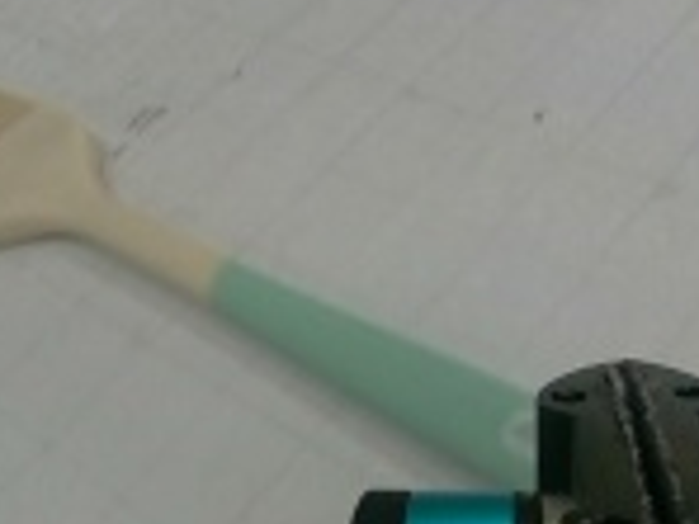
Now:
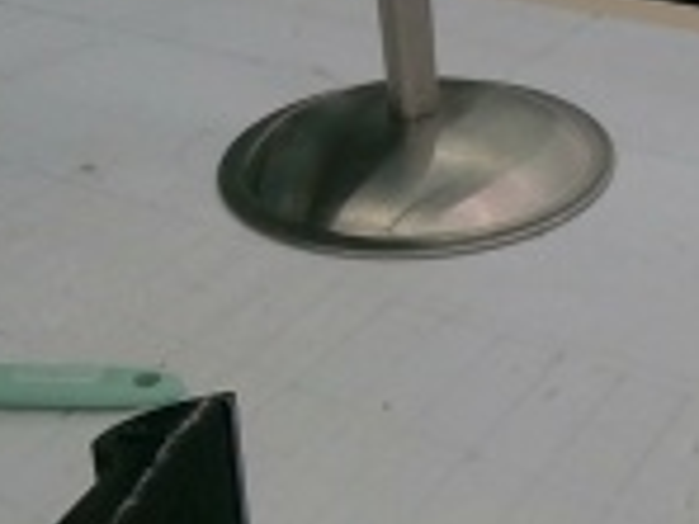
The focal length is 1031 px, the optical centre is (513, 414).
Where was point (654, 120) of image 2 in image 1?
out of view
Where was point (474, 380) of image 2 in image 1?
[666, 68]
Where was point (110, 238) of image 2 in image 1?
out of view
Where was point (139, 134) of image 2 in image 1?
out of view
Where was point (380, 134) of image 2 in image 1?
out of view
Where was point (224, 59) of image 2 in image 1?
out of view
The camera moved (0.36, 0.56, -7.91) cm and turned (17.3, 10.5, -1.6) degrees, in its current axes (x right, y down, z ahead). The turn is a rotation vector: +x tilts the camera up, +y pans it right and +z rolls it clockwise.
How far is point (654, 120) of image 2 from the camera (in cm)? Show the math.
Same point in image 1: out of view, so can't triangulate
Depth ≈ 41.4 cm
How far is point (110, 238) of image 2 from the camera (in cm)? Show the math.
Same point in image 1: out of view, so can't triangulate
Depth ≈ 34.9 cm
